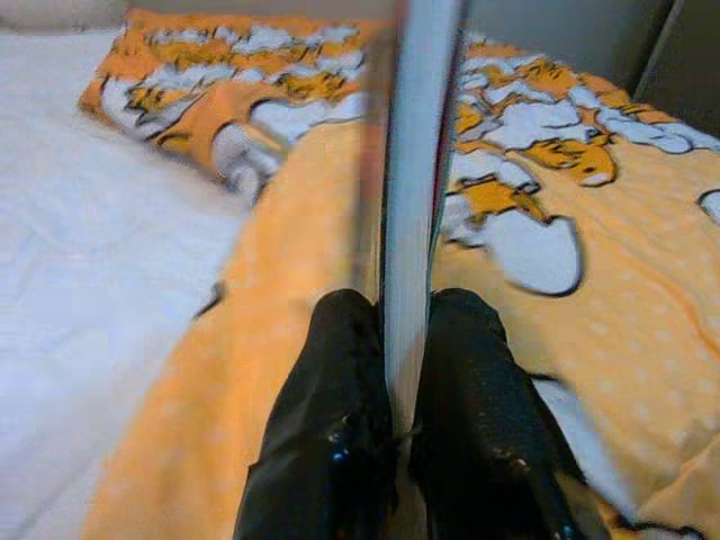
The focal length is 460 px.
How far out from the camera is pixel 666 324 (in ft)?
1.062

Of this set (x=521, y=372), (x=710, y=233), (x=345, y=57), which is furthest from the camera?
(x=345, y=57)

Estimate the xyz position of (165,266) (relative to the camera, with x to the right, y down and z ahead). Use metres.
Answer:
(-0.164, -0.001, 0.384)

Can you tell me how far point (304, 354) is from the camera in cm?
7.1

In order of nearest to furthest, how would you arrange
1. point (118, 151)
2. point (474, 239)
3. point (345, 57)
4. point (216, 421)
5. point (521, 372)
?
point (521, 372) → point (216, 421) → point (474, 239) → point (118, 151) → point (345, 57)

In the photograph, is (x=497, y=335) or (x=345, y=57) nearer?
(x=497, y=335)

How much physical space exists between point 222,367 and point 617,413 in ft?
0.771

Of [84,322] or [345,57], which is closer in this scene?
[84,322]

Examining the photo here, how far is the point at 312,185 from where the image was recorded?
0.344 metres

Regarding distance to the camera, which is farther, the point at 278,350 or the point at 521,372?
the point at 278,350

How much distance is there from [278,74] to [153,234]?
471 millimetres

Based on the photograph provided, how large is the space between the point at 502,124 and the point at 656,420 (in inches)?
17.67

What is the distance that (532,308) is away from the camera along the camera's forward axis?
12.90 inches

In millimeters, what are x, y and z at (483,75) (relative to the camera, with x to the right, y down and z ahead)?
(220, -342, 813)

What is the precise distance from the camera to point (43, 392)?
0.288 meters

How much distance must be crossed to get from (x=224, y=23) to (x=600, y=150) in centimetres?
92.9

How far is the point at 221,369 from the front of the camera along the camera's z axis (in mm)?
259

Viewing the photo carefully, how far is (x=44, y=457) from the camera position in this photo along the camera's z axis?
259 millimetres

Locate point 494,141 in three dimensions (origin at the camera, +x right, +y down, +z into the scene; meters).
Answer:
(0.166, -0.155, 0.562)

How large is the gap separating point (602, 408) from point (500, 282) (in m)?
0.110

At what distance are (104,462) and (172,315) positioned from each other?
11.2 centimetres

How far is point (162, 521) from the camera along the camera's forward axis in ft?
0.674

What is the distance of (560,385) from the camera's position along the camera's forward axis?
27.8cm
